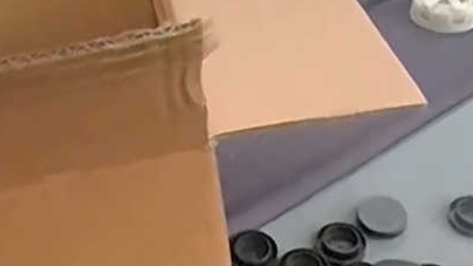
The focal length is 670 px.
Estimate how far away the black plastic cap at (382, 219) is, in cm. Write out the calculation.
Edge pixels: (356, 217), (407, 217)
Actual size ≈ 3.4 cm
Apparent size = 407 - 356 = 51 px
Distance = focal length * actual size / apparent size = 670 * 3.4 / 51 = 44.7 cm
